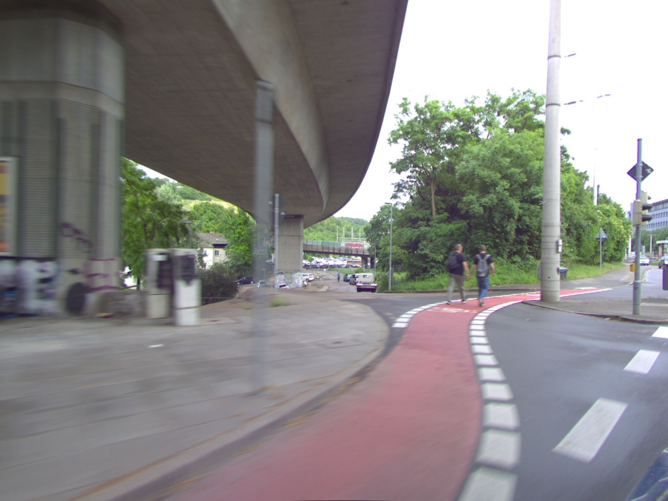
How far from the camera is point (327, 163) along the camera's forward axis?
115 ft

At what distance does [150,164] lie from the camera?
25030 mm

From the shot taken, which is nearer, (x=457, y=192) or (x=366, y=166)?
(x=457, y=192)

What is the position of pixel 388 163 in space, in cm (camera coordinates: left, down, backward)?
(-427, -649, -3196)

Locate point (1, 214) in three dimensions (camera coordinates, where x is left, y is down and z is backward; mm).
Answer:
(6560, -690, -8330)

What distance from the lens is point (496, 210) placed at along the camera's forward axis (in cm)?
2355

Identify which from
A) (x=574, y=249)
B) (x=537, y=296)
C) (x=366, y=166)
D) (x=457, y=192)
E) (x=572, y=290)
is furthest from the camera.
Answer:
(x=366, y=166)

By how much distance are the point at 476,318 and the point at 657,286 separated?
15346 millimetres

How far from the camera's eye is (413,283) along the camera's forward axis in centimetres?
2503

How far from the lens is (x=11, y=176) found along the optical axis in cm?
827

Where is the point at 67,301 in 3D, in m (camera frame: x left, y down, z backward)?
(5.39, 0.98, -8.53)

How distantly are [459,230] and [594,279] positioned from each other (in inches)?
313

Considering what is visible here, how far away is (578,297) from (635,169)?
610 centimetres

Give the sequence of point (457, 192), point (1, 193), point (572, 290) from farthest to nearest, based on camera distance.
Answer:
point (457, 192) → point (572, 290) → point (1, 193)

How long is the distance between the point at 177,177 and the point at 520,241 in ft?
76.5

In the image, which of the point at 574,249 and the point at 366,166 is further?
the point at 366,166

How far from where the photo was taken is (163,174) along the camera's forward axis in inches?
1117

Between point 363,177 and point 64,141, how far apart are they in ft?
127

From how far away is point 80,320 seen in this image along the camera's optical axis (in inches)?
328

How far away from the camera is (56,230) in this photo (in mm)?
8385

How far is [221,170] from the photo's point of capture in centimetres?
2760

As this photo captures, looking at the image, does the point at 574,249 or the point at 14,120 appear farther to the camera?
the point at 574,249

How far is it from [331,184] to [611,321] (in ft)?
142
